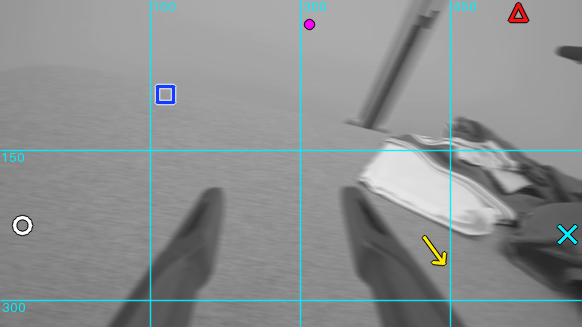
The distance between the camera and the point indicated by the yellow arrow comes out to 0.216 m.
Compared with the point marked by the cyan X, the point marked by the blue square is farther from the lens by 0.116 m.
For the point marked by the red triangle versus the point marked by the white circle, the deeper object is the point marked by the red triangle.
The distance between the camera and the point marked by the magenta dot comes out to 0.614 m.
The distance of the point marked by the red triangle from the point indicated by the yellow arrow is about 0.627 m.
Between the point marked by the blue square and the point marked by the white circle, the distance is 0.215 m.
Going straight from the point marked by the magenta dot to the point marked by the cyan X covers 0.546 m.
